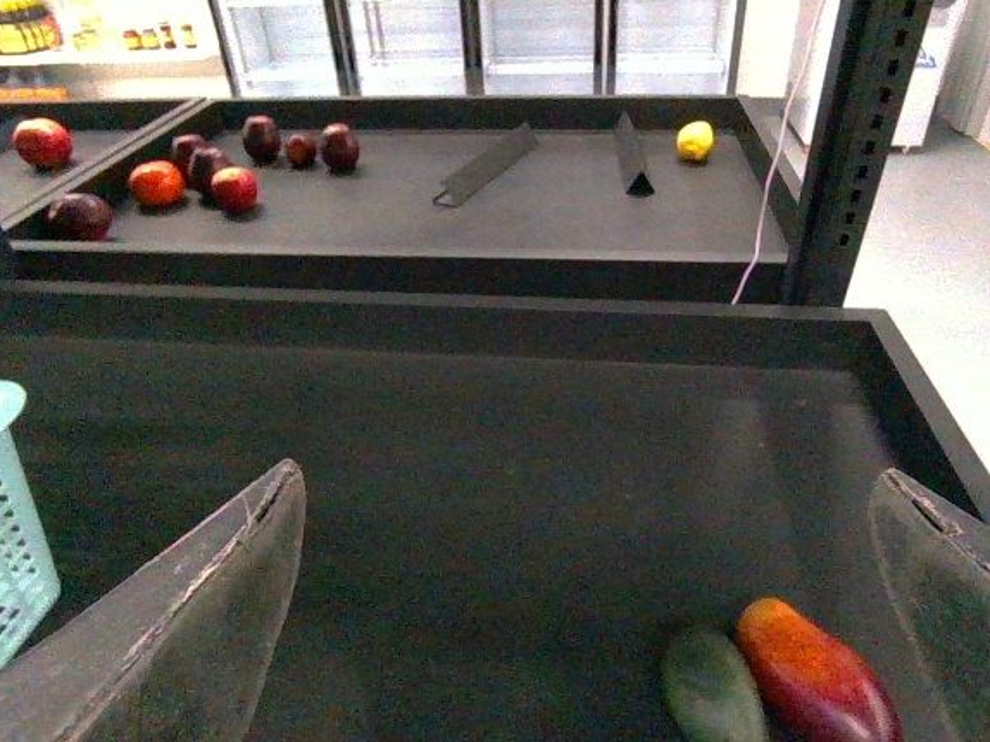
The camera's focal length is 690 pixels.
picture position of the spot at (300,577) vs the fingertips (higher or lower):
Lower.
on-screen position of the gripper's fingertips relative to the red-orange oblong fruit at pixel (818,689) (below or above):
Above.
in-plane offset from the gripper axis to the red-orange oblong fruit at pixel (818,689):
17.8 cm right and 34.9 cm down.
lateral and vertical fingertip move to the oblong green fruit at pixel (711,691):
10.9 cm right and 35.2 cm down.
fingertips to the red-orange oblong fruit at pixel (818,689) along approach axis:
19.2 cm.
